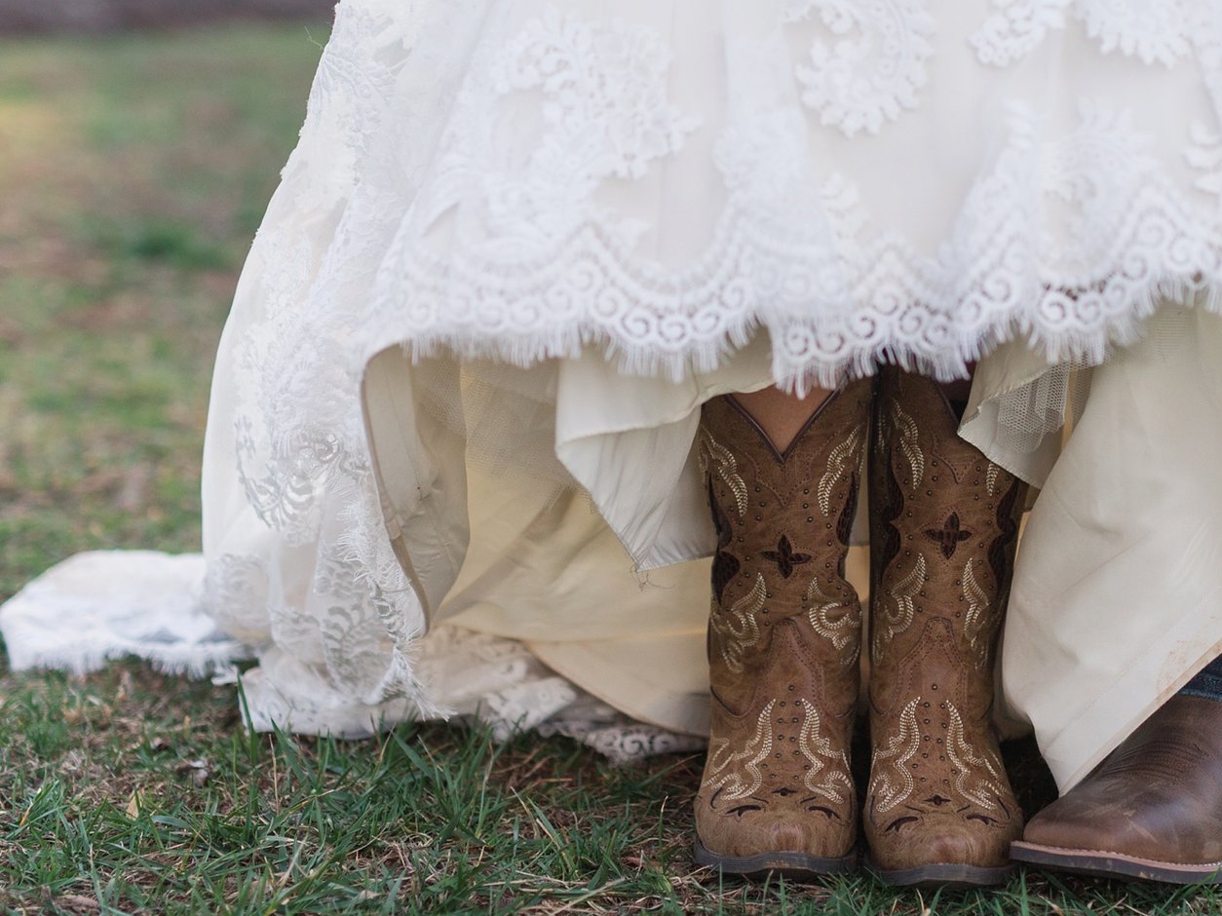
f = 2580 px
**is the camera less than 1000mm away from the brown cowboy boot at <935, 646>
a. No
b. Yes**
a. No

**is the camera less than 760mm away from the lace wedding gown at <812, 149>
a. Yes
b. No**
b. No

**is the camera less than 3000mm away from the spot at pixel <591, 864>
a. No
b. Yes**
b. Yes

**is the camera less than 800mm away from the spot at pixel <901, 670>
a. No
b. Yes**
a. No

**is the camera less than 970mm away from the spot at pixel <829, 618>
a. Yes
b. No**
b. No

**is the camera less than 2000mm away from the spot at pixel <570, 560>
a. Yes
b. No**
a. Yes

